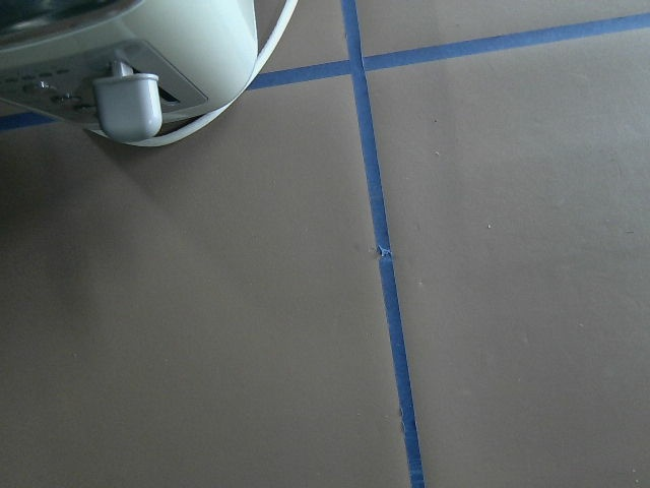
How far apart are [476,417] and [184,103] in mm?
292

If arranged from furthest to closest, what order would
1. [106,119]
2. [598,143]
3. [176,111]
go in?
[598,143] > [176,111] > [106,119]

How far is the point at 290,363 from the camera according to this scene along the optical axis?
13.57 inches

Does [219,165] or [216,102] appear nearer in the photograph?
[216,102]

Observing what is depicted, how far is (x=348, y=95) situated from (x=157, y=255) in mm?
178

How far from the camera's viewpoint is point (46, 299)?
1.129 ft

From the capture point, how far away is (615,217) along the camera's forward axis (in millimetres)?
334

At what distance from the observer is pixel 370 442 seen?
347mm

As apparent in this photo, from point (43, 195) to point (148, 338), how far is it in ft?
0.418

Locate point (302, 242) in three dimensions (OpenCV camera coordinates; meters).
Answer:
(-0.017, -0.003, 0.339)

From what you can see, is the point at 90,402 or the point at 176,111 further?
the point at 90,402

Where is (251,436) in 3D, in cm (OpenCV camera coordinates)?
(-5.5, 14.0, 34.9)

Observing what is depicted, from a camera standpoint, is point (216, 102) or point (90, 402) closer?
point (216, 102)

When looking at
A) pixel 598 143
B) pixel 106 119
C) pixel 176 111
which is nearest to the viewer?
pixel 106 119

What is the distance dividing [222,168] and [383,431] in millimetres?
224

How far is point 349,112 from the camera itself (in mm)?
332

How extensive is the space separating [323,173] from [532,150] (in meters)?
0.148

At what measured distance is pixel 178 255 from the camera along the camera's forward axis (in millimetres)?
341

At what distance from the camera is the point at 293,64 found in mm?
331

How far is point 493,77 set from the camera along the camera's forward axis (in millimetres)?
329

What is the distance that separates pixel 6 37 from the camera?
6.37 inches

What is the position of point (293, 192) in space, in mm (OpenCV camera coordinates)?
(-23, -39, 337)

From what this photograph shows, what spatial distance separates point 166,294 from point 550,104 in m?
0.304
